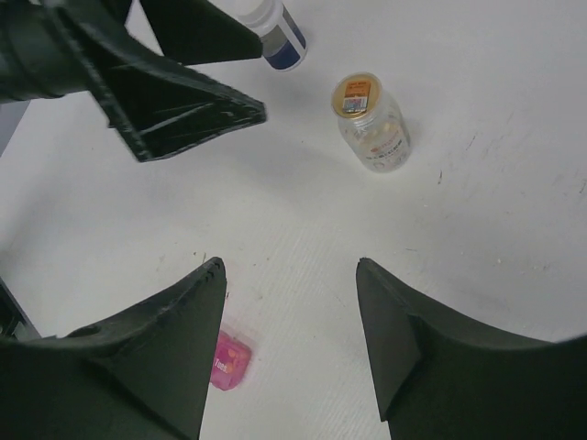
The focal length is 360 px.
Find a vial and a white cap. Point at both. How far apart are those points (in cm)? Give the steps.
Vial: at (371, 126), depth ≈ 27.2 cm
White cap: at (253, 13), depth ≈ 35.4 cm
Difference in the image plane ≈ 16.8 cm
Depth difference = 35.4 − 27.2 = 8.2 cm
Distance = √(difference in the image plane² + depth difference²) = √(16.8² + 8.2²) = 18.7 cm
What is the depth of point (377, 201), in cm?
33.3
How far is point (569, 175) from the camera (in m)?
0.27
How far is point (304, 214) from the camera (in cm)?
36.4
